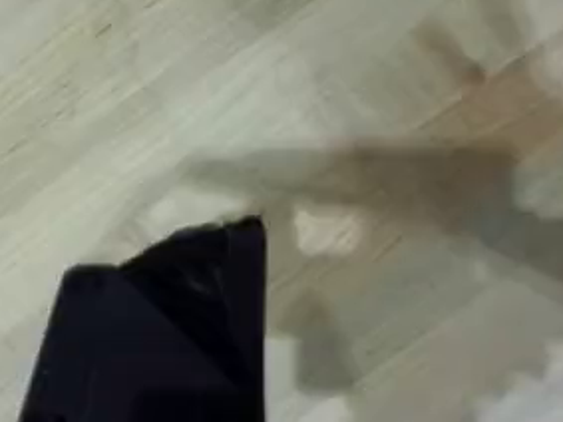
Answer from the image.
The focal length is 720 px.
### Distance of the point at (243, 144) from the lens? Answer in centimeters.
roughly 39.7 centimetres

### What depth does the camera see the point at (458, 170) at? Answer in centimeters.
roughly 39.2 centimetres

### Say the depth of the point at (20, 154). Answer in centimeters.
roughly 40.2 centimetres

### From the camera, how far is the point at (273, 56)? Answer in centimeters.
roughly 39.8 centimetres

### What depth would a depth sensor at the camera report for the point at (134, 200)? Answer in centimeters.
roughly 39.8 centimetres

### Find out if the point at (396, 166) is farther than 20 centimetres from the camera
(Y/N)
Y

